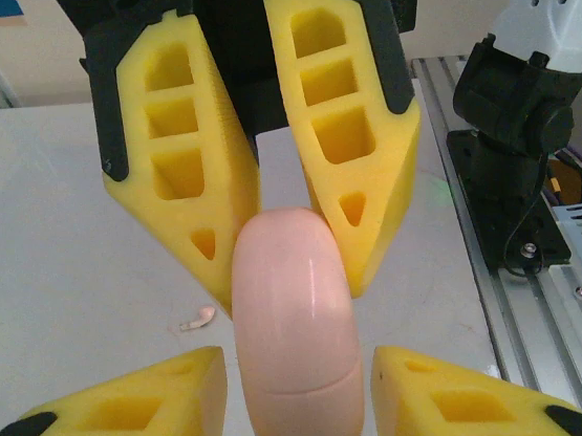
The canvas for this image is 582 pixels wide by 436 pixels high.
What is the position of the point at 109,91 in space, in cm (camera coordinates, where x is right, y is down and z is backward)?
(-3.9, -2.7, -8.7)

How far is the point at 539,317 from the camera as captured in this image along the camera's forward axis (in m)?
0.323

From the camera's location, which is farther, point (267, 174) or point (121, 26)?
point (267, 174)

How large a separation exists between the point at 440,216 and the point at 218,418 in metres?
0.367

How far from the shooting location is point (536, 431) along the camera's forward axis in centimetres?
5.5

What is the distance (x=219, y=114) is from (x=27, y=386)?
0.358 metres

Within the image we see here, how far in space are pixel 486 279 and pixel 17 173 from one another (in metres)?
0.590

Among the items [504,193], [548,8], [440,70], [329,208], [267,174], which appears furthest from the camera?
[440,70]

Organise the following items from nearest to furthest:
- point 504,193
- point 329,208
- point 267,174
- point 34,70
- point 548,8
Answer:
point 329,208, point 548,8, point 504,193, point 267,174, point 34,70

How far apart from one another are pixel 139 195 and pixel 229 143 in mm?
22

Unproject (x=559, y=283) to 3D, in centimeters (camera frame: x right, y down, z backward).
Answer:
(22.4, 5.5, -34.1)

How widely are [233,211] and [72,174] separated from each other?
1.766 ft

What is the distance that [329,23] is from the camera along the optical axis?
8.6cm

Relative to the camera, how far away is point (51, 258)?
43.7 centimetres

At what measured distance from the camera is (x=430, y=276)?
0.363 metres

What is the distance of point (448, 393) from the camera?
0.067 m

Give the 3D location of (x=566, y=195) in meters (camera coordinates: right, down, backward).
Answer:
(0.277, -0.023, -0.409)

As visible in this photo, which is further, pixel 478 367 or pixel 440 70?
pixel 440 70

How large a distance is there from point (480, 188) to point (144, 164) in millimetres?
383

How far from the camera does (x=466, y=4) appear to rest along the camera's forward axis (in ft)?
1.921

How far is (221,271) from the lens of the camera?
3.09 inches

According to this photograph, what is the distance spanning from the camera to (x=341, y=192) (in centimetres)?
7.8

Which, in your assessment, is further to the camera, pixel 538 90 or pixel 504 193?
pixel 504 193
